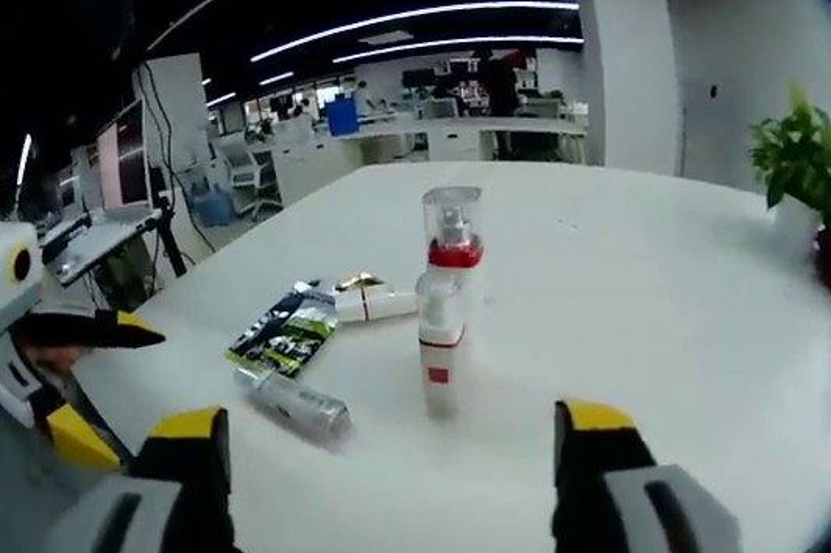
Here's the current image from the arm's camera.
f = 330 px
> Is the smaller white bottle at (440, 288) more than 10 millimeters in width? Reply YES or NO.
YES
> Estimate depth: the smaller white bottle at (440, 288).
8.0 inches
